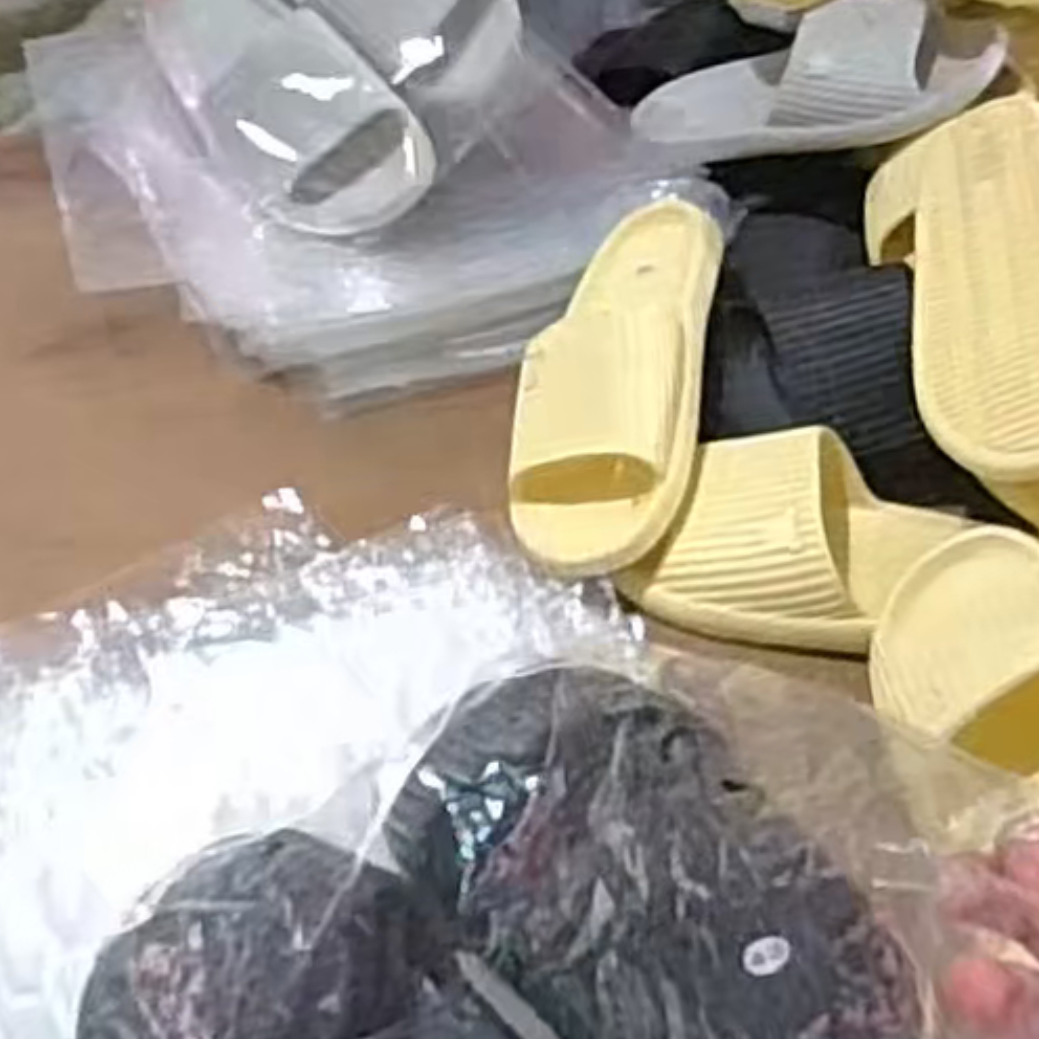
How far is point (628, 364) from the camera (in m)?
0.734
